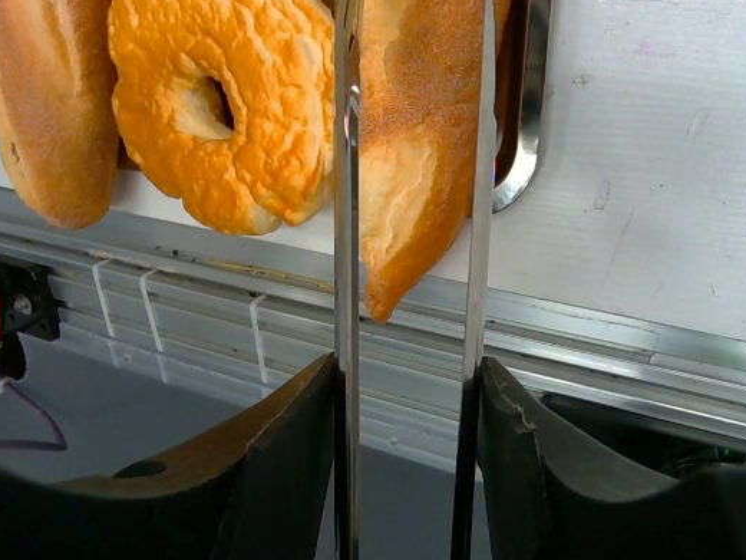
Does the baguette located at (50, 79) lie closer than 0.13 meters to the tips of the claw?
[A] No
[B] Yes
A
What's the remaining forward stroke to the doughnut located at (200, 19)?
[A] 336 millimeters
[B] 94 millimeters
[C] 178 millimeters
C
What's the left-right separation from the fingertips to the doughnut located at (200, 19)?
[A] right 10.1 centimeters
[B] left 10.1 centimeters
B
